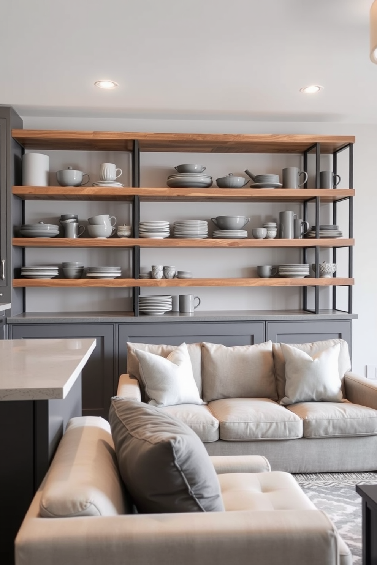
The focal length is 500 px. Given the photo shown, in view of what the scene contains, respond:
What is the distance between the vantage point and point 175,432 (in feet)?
4.33

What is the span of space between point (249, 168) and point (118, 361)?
193 cm

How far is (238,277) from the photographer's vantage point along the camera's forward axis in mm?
4133

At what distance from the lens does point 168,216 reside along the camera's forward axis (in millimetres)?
4090

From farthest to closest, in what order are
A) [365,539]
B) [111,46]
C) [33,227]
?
[33,227] → [111,46] → [365,539]

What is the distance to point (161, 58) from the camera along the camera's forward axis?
2.84 m

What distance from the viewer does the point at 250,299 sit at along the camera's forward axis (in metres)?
4.18

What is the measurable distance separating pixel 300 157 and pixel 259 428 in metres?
2.42

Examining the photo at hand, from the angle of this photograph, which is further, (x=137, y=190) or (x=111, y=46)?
(x=137, y=190)

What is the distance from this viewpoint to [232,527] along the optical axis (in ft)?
3.68

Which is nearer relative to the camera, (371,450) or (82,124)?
(371,450)

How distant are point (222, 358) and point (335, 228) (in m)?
1.49

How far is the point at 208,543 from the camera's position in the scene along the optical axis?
109cm

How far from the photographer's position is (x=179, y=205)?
410 centimetres

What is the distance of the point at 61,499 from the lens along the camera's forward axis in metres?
1.12

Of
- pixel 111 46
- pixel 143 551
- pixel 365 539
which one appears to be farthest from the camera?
pixel 111 46

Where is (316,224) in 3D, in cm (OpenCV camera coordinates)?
(100, -45, 388)

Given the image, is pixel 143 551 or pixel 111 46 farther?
pixel 111 46

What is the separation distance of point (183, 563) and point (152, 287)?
3.05 m

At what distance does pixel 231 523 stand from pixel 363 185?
3632 millimetres

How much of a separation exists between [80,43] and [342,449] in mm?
2699

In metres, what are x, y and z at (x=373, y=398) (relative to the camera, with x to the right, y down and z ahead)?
(1.12, 0.70, 2.99)

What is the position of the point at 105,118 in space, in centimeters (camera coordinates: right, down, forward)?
(-67, -132, 399)
